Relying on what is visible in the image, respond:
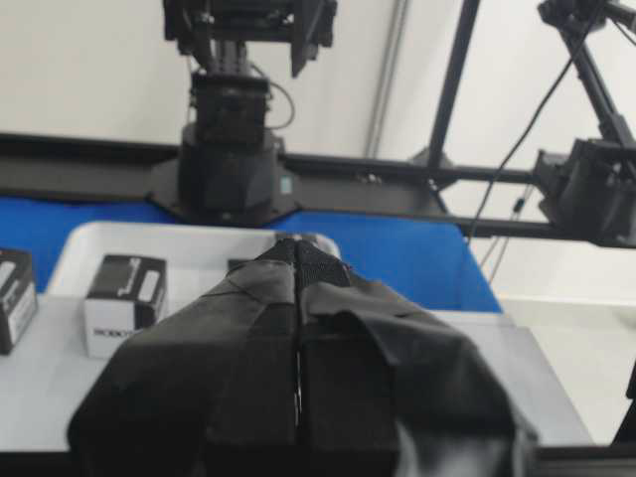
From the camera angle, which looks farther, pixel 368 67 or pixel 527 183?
pixel 368 67

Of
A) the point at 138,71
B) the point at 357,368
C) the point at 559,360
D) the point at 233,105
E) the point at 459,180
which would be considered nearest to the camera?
the point at 357,368

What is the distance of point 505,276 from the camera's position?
177.8 centimetres

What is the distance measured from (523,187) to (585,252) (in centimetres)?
105.6

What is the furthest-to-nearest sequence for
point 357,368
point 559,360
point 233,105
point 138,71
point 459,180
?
point 559,360 > point 138,71 > point 459,180 > point 233,105 > point 357,368

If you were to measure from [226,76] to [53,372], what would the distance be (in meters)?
0.35

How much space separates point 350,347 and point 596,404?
69.01 inches

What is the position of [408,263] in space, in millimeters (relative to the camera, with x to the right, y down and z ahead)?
(113, 33, 695)

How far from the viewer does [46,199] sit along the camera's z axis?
28.28 inches

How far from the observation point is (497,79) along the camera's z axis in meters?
1.39

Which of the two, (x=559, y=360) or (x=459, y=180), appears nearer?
(x=459, y=180)

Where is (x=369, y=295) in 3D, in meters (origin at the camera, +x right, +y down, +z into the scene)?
(0.009, 0.009, 0.093)

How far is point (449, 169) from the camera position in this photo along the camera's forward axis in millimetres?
902

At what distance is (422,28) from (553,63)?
0.31 meters

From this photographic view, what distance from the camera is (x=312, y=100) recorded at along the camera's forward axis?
133.7cm

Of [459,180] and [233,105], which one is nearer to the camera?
[233,105]

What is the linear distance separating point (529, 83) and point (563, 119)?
0.434 ft

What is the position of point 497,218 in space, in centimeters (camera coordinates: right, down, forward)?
(24.3, -2.0, 80.2)

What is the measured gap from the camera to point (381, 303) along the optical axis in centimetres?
8.7

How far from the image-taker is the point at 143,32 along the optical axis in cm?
122.5

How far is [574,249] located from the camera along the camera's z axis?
1.81m

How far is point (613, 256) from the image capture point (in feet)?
6.01

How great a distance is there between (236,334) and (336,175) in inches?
31.92
